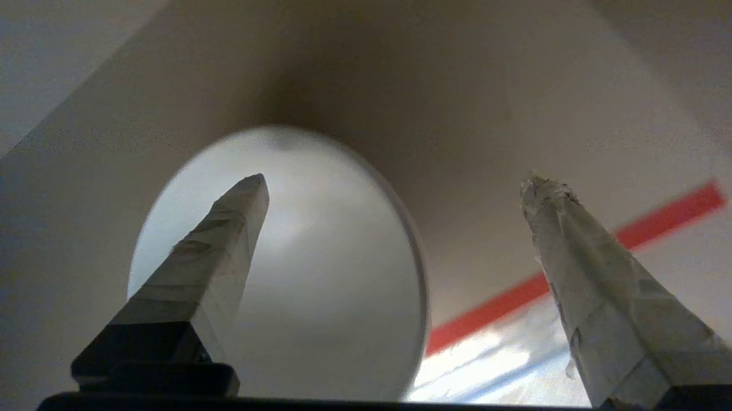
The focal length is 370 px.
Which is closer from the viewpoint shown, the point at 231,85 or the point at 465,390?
the point at 231,85

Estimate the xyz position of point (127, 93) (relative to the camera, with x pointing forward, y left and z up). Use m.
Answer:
(0.222, 0.148, 0.069)

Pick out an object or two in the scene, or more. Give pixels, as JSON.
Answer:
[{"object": "dish", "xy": [321, 273]}]

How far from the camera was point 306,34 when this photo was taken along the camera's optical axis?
19.7 centimetres

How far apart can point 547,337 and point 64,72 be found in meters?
0.40

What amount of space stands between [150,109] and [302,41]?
0.339 feet

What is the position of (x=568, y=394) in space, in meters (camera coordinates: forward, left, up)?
(0.311, -0.170, -0.161)

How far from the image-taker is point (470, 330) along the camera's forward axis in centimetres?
33.1

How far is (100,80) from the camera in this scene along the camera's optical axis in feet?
0.74

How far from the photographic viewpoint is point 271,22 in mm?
201

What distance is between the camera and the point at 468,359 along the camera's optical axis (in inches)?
13.06

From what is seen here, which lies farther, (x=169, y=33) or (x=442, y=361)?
(x=442, y=361)

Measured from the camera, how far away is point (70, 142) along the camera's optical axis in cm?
23.1

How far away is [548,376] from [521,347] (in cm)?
3.2

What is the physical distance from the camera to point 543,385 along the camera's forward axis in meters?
0.32

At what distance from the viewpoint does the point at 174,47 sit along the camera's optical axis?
0.703 ft

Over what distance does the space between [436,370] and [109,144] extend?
31.3 centimetres
